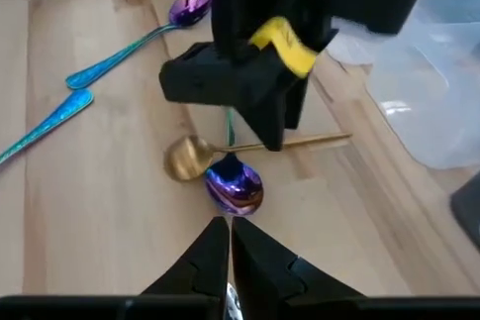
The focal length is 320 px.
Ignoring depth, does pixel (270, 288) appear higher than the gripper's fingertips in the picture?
No.
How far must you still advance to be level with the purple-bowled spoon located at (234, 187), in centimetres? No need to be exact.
12
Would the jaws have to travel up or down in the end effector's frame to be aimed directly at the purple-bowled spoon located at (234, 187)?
down
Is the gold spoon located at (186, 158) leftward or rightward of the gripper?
left
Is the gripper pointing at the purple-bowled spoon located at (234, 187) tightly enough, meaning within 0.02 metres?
No.
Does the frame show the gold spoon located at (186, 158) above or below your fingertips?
Above.
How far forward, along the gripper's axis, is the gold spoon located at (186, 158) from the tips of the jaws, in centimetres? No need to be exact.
16
